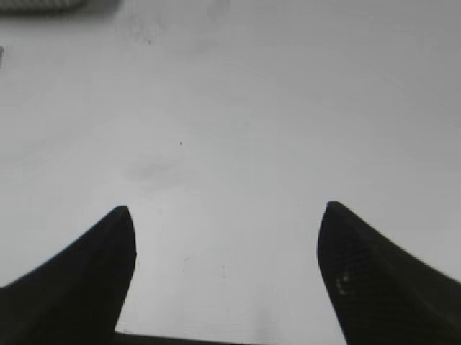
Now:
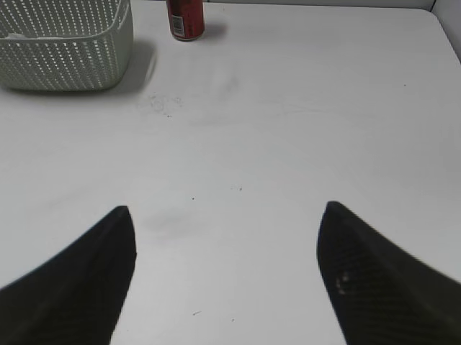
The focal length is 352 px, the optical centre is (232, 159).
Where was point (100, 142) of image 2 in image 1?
[71, 73]
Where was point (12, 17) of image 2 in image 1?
out of view
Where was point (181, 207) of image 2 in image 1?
[166, 149]
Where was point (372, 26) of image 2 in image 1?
out of view
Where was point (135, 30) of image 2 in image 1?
out of view
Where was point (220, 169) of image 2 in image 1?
[207, 106]
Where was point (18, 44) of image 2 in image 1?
out of view
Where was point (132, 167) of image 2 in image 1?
[110, 103]
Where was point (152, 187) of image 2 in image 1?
[133, 126]
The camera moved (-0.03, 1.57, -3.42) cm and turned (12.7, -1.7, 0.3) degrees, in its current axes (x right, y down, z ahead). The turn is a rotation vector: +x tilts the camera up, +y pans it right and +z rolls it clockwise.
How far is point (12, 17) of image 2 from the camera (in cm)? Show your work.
Same point in image 1: out of view, so can't triangulate
Estimated depth ≈ 52.0 cm
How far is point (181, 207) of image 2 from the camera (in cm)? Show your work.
Same point in image 1: (166, 149)
Lens distortion: small
Corrected for the turn = (166, 149) rotated by (-12.7, 1.7, -0.3) degrees = (176, 228)
Disparity in y = 228 - 207 = 21 px
Pixels from centre = 228 - 159 = 69 px
Depth = (focal length * move down - pixels from centre * move ahead) / disparity = (352 * 1.57 - 69 * (-3.42)) / 21 = (552.64 - (-235.98)) / 21 = 788.62 / 21 = 37.6 cm
